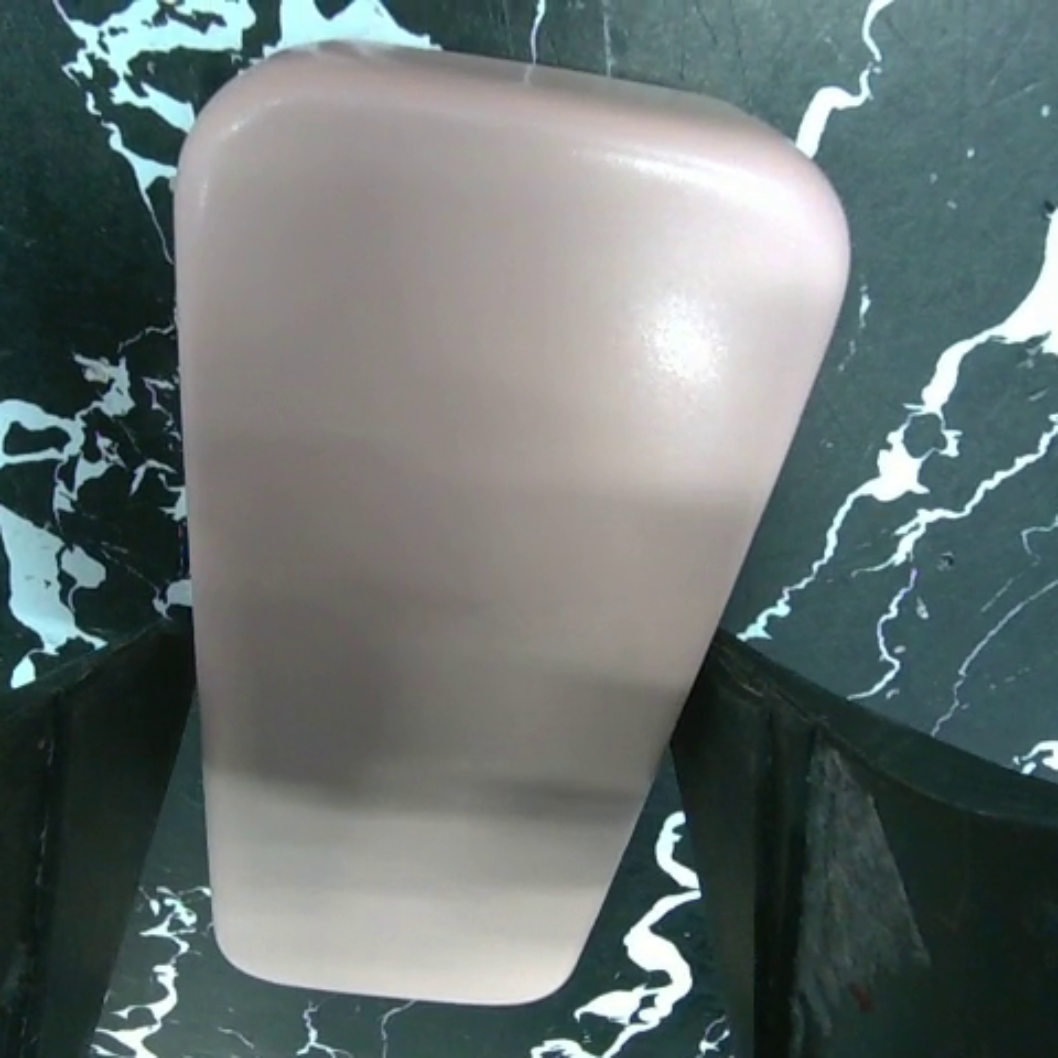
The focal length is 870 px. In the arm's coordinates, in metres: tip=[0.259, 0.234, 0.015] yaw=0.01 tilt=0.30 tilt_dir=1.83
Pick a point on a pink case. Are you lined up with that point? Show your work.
Pink case: at (494, 488)
Spot straight below the gripper: (426, 634)
Error right in the image: about 0.010 m
Error up in the image: about 0.046 m
Image right, in the arm's axes = (cos(yaw), sin(yaw)) = (cos(0.01), sin(0.01)) = (1.000, 0.010)
Image up, in the arm's axes = (-sin(yaw), cos(yaw)) = (-0.010, 1.000)
Move = error right * image right + error up * image up = 0.010 * (1.000, 0.010) + 0.046 * (-0.010, 1.000) = (0.010, 0.046) m
Target = tip + move = (0.259, 0.234) + (0.010, 0.046) = (0.269, 0.280) m
Distance to move = sqrt(0.010^2 + 0.046^2) = 0.047 m
Lined up (within 0.02 m)? 0.047 >= 0.02, so no
